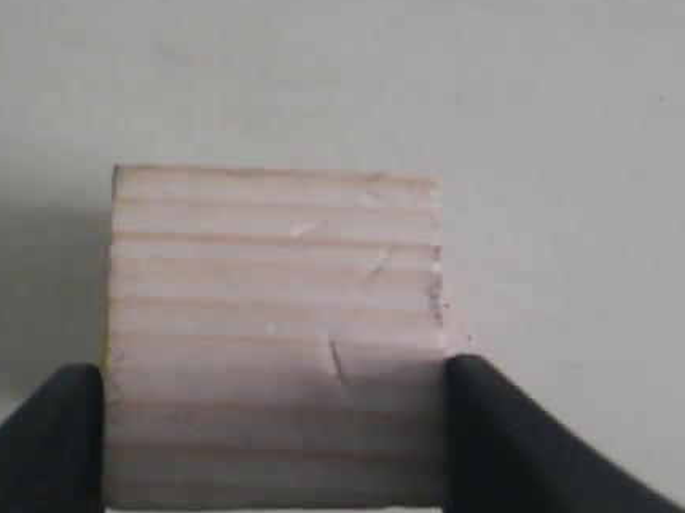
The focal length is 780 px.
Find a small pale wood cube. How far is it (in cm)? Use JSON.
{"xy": [276, 348], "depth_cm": 10.6}
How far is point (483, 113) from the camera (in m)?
0.321
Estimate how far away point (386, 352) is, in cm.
10.7
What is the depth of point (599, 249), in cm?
31.3
